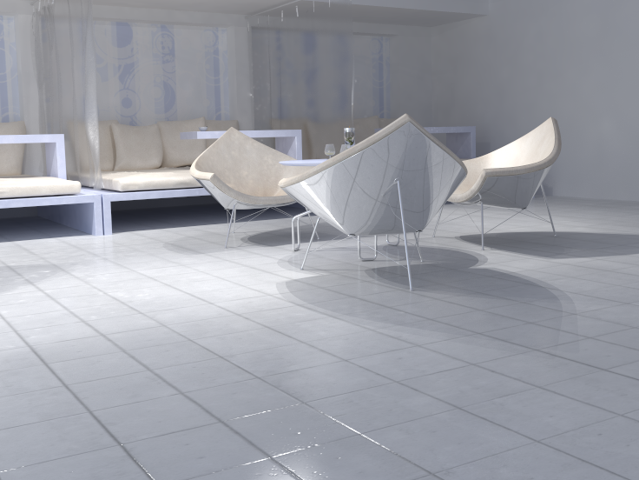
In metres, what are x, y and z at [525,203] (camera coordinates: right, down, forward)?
(1.23, -0.22, 4.62)

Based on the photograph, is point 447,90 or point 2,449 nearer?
point 2,449

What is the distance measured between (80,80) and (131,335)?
12.3 ft

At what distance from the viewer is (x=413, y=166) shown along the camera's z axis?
11.1 ft

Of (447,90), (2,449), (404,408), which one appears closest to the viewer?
(2,449)

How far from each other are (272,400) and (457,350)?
27.5 inches

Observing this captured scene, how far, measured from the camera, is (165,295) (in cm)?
336

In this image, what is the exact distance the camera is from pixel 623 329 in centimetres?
262

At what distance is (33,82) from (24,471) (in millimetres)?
6229

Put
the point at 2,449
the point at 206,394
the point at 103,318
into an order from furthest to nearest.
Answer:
1. the point at 103,318
2. the point at 206,394
3. the point at 2,449

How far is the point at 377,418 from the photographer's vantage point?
184cm

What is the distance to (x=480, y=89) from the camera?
8.88m

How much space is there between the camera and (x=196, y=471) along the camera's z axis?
1569mm

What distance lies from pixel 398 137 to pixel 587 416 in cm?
171

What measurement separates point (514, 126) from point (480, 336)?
6.35 metres

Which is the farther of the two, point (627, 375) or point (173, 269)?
point (173, 269)

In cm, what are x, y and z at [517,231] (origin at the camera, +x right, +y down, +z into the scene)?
(134, -6, 524)

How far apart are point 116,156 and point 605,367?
19.7 ft

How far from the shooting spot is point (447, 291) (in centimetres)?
330

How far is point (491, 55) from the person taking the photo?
868 centimetres

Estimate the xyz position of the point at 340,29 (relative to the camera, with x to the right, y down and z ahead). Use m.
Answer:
(0.19, -1.84, 6.69)

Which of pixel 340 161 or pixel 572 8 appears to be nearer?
pixel 340 161

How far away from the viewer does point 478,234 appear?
515 centimetres
